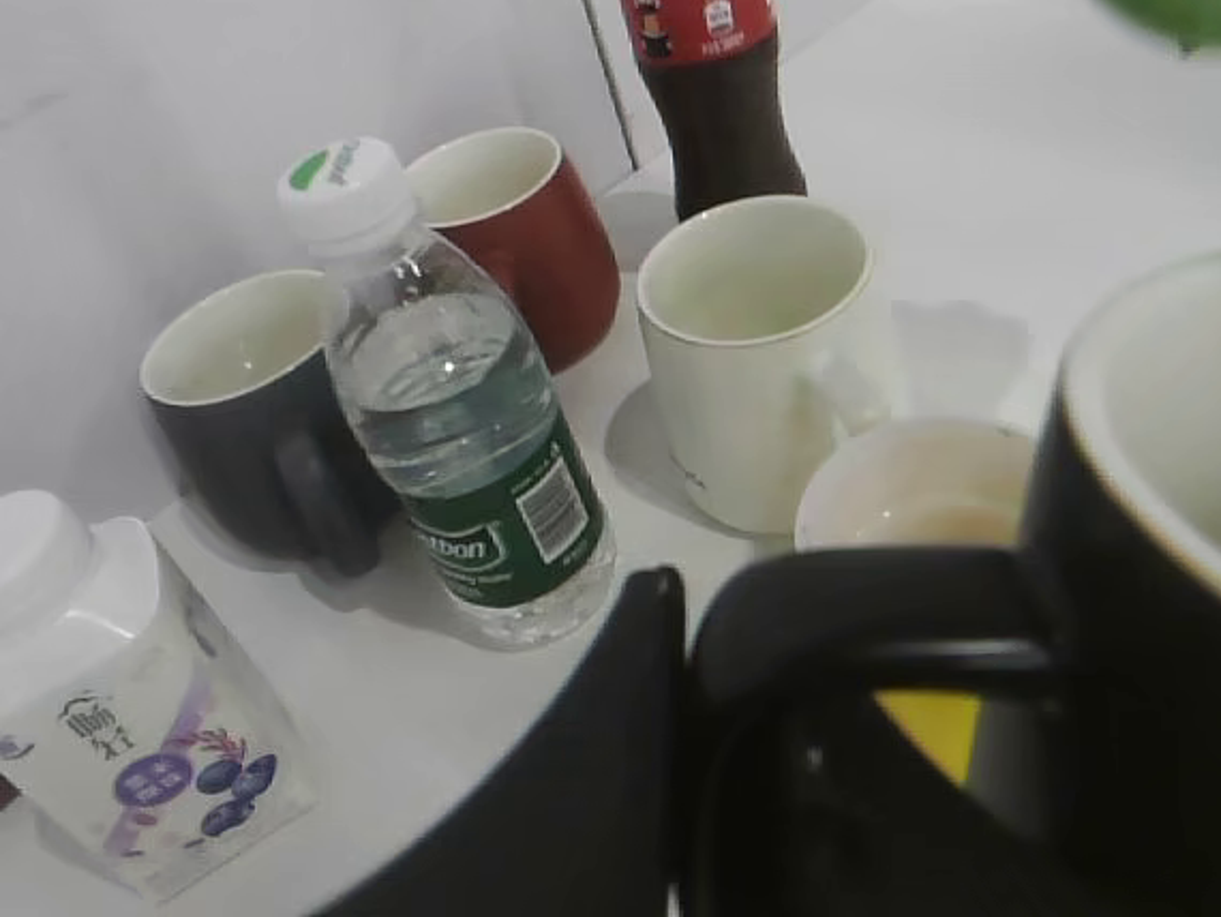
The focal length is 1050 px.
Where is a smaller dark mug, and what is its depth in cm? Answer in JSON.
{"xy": [249, 393], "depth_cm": 35.4}
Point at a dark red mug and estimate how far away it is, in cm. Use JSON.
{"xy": [528, 234], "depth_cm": 42.9}
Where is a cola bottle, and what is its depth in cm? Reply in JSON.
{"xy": [697, 37], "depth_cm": 40.7}
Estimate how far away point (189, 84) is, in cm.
41.4
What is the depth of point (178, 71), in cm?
41.0
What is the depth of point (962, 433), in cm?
28.0
